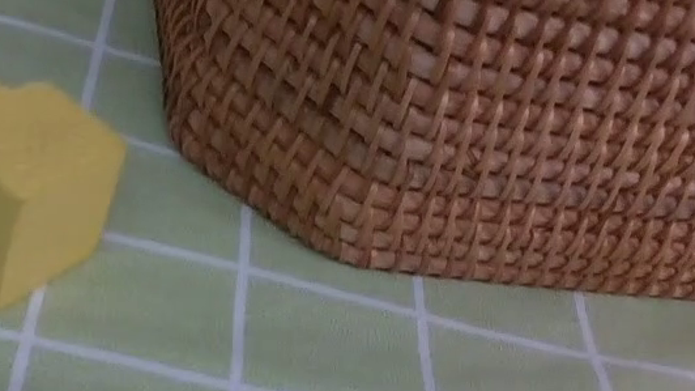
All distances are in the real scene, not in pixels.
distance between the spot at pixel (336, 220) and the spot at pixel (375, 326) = 0.028 m
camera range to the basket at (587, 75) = 0.279 m
